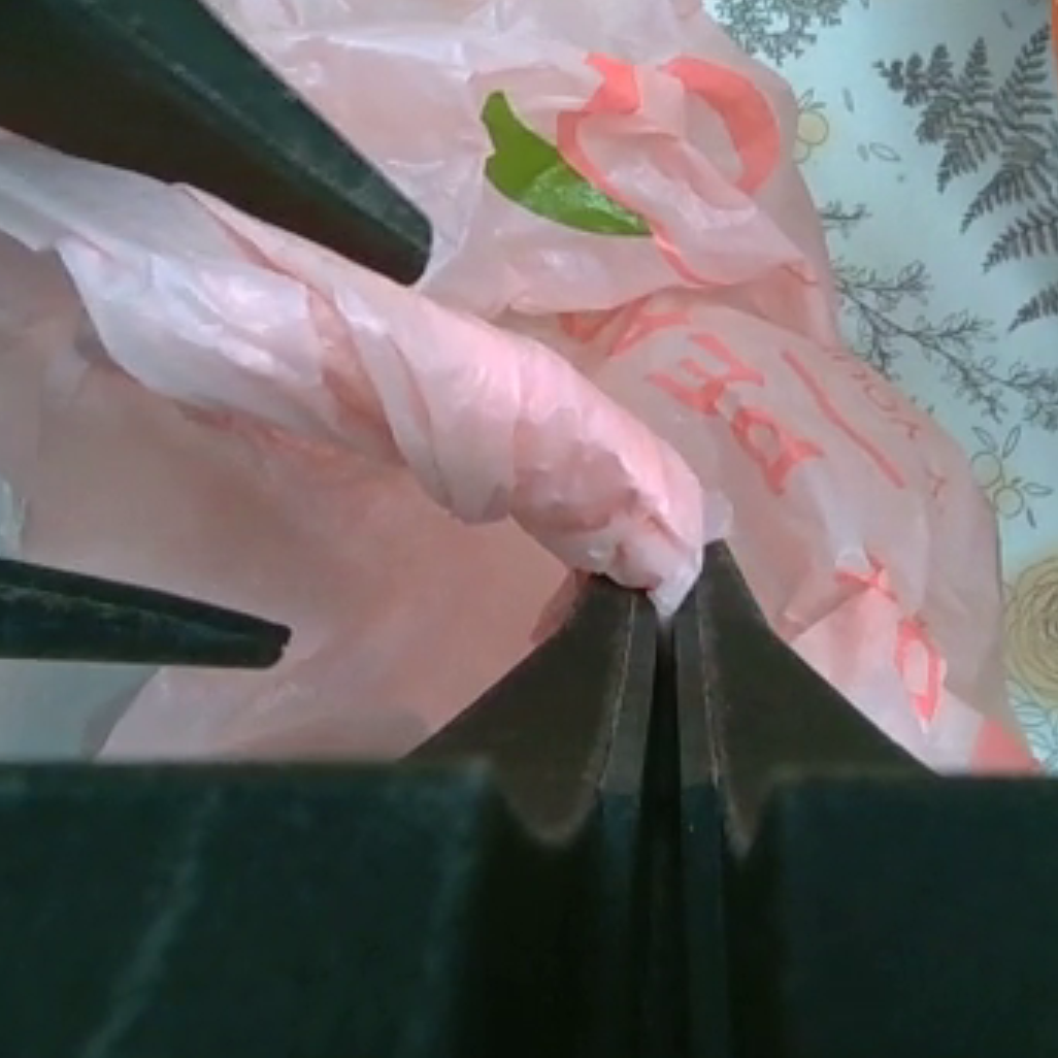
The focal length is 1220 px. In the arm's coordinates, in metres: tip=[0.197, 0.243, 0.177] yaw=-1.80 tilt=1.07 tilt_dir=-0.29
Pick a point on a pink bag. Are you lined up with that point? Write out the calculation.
Pink bag: at (663, 276)
Spot straight below the gripper: (602, 597)
Offset right in the image: about 0.004 m
Offset up in the image: about 0.053 m
Image right, in the arm's axes = (cos(yaw), sin(yaw)) = (cos(-1.80), sin(-1.80)) = (-0.227, -0.974)
Image up, in the arm's axes = (-sin(yaw), cos(yaw)) = (0.974, -0.227)
Move = offset right * image right + offset up * image up = 0.004 * (-0.227, -0.974) + 0.053 * (0.974, -0.227) = (0.051, -0.016) m
Target = tip + move = (0.197, 0.243) + (0.051, -0.016) = (0.248, 0.227) m
Length of the move = sqrt(0.051^2 + (-0.016)^2) = 0.053 m
Lined up (within 0.02 m)? 0.053 >= 0.02, so no
